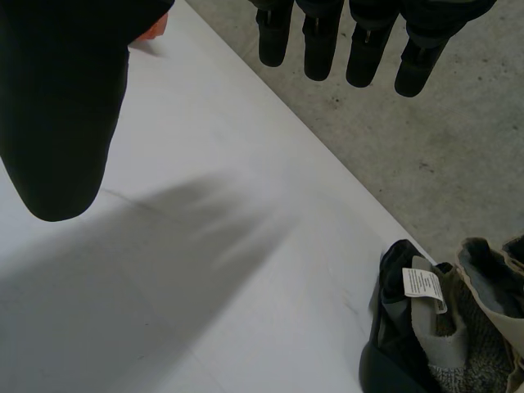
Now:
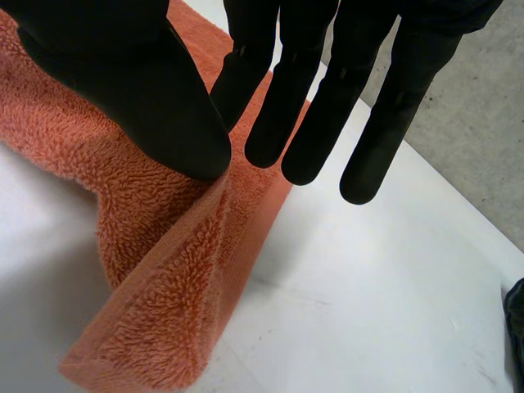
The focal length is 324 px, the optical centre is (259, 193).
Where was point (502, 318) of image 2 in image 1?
[377, 274]
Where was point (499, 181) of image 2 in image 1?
[392, 173]
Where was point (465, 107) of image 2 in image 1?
[364, 109]
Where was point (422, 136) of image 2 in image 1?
[331, 133]
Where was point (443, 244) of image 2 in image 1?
[334, 215]
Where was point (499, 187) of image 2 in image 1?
[392, 178]
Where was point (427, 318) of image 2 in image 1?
[305, 261]
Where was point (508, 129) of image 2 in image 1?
[397, 129]
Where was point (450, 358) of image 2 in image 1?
[320, 291]
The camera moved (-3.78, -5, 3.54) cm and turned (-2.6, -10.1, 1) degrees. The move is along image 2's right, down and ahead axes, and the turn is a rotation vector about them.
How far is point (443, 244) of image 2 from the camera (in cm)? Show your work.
Match in image 1: (334, 215)
Lens distortion: small
Corrected for the turn = (334, 215) rotated by (2.6, 10.1, -1) degrees = (397, 199)
Disparity in x = 397 - 443 = -46 px
Pixels from centre = 397 - 259 = 138 px
Depth = (focal length * move right - pixels from centre * move ahead) / disparity = (324 * (-3.78) - 138 * 3.54) / (-46) = (-1224.72 - 488.52) / (-46) = -1713.24 / (-46) = 37.2 cm
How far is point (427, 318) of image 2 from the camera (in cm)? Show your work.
Match in image 1: (305, 261)
Lens distortion: small
Corrected for the turn = (305, 261) rotated by (2.6, 10.1, -1) degrees = (366, 247)
Disparity in y = 247 - 318 = -71 px
Pixels from centre = 247 - 193 = 54 px
Depth = (focal length * move down - pixels from centre * move ahead) / disparity = (324 * (-5) - 54 * 3.54) / (-71) = (-1620 - 191.16) / (-71) = -1811.16 / (-71) = 25.5 cm
